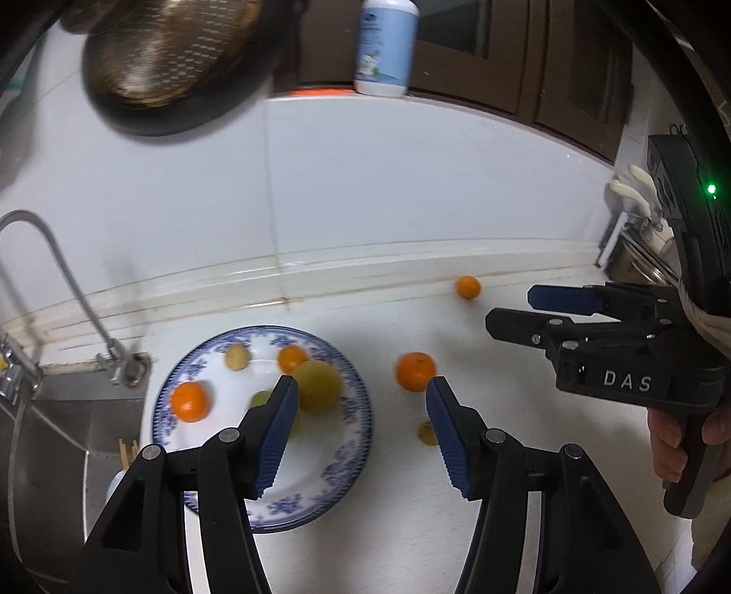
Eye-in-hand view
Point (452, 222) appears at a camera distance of 0.361 m.
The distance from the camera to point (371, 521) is 0.178 m.
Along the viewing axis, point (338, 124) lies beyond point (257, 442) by 0.164 m.
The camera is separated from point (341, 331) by 0.328 m.
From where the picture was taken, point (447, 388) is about 0.101 m away.
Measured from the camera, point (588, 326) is 0.090 m away.
